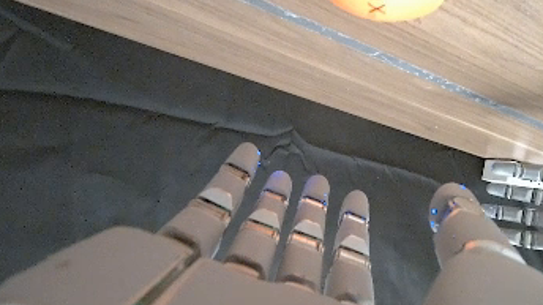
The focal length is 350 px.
distance camera to the surface at <302, 168> (centimeters) ... 61.6
proximity winner the surface at <33, 256> vs the surface at <303, 43> ... surface at <303, 43>
the surface at <63, 188> camera depth (centimeters) ... 54.1
distance between the surface at <212, 155> and the surface at <303, 43> (centimeters) ... 26.0
